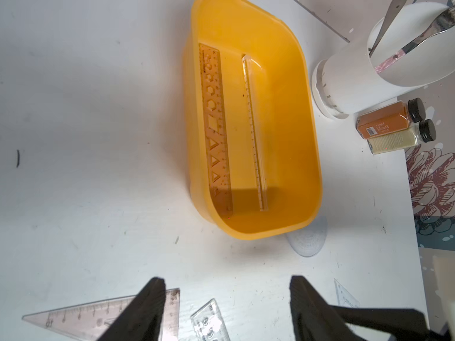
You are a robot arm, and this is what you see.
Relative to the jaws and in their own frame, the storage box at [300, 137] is 100 millimetres right, 4 millimetres up and 203 millimetres forward.
